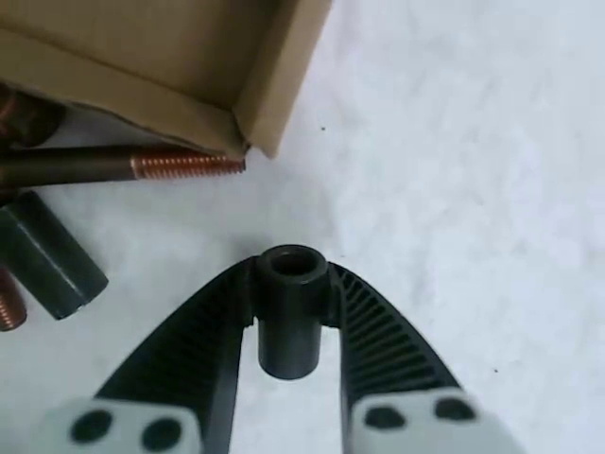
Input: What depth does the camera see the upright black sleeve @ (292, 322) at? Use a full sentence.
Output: The depth of the upright black sleeve @ (292, 322) is 11.9 centimetres.
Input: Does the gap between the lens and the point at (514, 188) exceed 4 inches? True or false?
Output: true
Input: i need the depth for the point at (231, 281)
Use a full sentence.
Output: The camera is separated from the point at (231, 281) by 11.9 centimetres.
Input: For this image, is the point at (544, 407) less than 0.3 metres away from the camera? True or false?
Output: true
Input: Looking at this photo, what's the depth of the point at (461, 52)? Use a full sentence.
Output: From the viewpoint of this photo, the point at (461, 52) is 12.4 centimetres away.
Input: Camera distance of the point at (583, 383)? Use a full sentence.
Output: From where the picture was taken, the point at (583, 383) is about 16.3 centimetres away.
